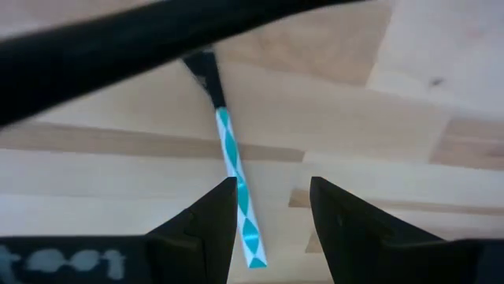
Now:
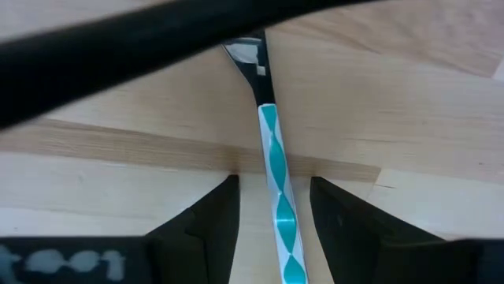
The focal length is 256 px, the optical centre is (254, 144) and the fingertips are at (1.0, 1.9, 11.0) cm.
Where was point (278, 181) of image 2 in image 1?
[233, 163]
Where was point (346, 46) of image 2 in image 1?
[270, 70]
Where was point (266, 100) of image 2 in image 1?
[220, 104]
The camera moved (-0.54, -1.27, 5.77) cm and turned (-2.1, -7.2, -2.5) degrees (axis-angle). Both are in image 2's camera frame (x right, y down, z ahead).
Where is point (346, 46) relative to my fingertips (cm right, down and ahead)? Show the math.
Match in image 1: (270, 70)
Lens distortion: small
Without the rotation = (270, 70) rotated by (2.1, 7.2, 2.5) degrees = (307, 60)
Parallax in x = 307 - 346 = -39 px
Pixels from centre = 307 - 254 = 53 px
Depth = (focal length × move right - pixels from centre × move ahead) / parallax = (256 × (-0.54) - 53 × 5.77) / (-39) = (-138.24 - 305.81) / (-39) = -444.05 / (-39) = 11.4 cm
Right of the camera = (x - centre x) × depth / focal length = (346 - 254) × 11.4 / 256 = 4.1 cm
Down from the camera = (y - centre y) × depth / focal length = (46 - 144) × 11.4 / 256 = -4.4 cm
From the fingertips = (right, down, depth) - fingertips = (4.1, -4.4, 11.4) - (1.0, 1.9, 11.0) = (3.1, -6.3, 0.4) cm
Is that point where the fingertips would close? no
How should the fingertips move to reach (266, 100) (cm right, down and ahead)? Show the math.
Match in image 1: (220, 104)
Lens distortion: small
Without the rotation = (220, 104) rotated by (2.1, 7.2, 2.5) degrees = (254, 94)
Parallax in x = 254 - 266 = -12 px
Pixels from centre = 254 - 254 = 0 px
Depth = (focal length × move right - pixels from centre × move ahead) / parallax = (256 × (-0.54) - 0 × 5.77) / (-12) = (-138.24 - 0) / (-12) = -138.24 / (-12) = 11.5 cm
Right of the camera = (x - centre x) × depth / focal length = (266 - 254) × 11.5 / 256 = 0.5 cm
Down from the camera = (y - centre y) × depth / focal length = (100 - 144) × 11.5 / 256 = -2.0 cm
From the fingertips = (right, down, depth) - fingertips = (0.5, -2.0, 11.5) - (1.0, 1.9, 11.0) = (-0.5, -3.9, 0.5) cm
Is that point where the fingertips would close? no
